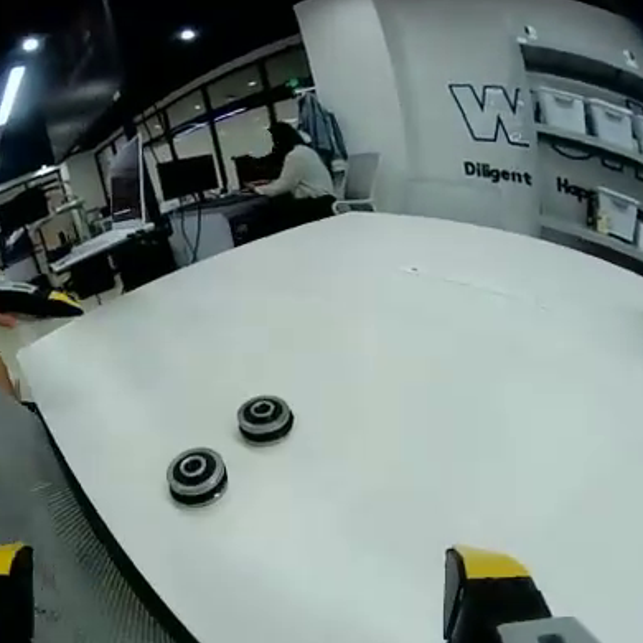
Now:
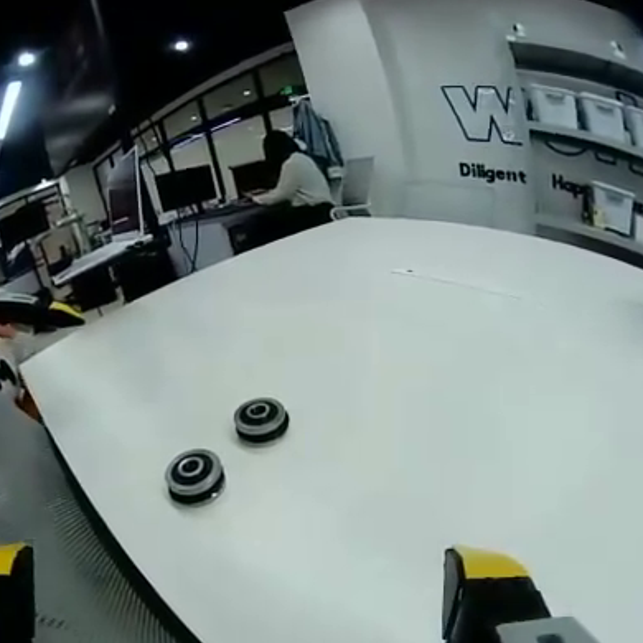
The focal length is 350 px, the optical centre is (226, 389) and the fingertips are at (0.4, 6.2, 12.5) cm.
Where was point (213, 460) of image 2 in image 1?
[216, 460]
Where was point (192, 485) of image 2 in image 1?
[194, 485]
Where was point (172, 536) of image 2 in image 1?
[174, 537]
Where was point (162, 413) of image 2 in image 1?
[161, 408]
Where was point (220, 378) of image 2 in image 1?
[221, 372]
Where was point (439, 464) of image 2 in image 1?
[447, 467]
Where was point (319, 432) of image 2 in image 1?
[323, 431]
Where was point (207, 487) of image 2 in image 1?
[210, 487]
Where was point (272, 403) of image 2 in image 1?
[277, 401]
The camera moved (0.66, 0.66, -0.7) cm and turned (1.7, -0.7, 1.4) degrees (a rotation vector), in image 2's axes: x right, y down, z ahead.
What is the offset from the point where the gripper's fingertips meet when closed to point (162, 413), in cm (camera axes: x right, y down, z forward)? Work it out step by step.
Same point in image 1: (161, 408)
Lens distortion: small
Corrected for the turn = (161, 408) rotated by (-1.7, 0.7, -1.4) degrees = (166, 420)
Parallax in y = 420 - 413 = 7 px, too small to triangulate
Estimated depth ≈ 35.0 cm
Right of the camera = (x - centre x) · depth / focal length = (162 - 226) · 35.0 / 350 = -6.4 cm
Down from the camera = (y - centre y) · depth / focal length = (413 - 389) · 35.0 / 350 = 2.4 cm
From the fingertips = (right, down, depth) - fingertips = (-6.4, 2.4, 35.0) - (0.4, 6.2, 12.5) = (-6.8, -3.8, 22.5) cm
Is that point where the fingertips would close? no
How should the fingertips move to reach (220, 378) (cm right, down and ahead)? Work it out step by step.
Same point in image 1: (221, 372)
Lens distortion: small
Corrected for the turn = (221, 372) rotated by (-1.7, 0.7, -1.4) degrees = (225, 382)
Parallax in x = 225 - 220 = 5 px, too small to triangulate
Estimated depth ≈ 38.0 cm
Right of the camera = (x - centre x) · depth / focal length = (220 - 226) · 38.0 / 350 = -0.7 cm
Down from the camera = (y - centre y) · depth / focal length = (378 - 389) · 38.0 / 350 = -1.2 cm
From the fingertips = (right, down, depth) - fingertips = (-0.7, -1.2, 38.0) - (0.4, 6.2, 12.5) = (-1.1, -7.4, 25.5) cm
Is that point where the fingertips would close? no
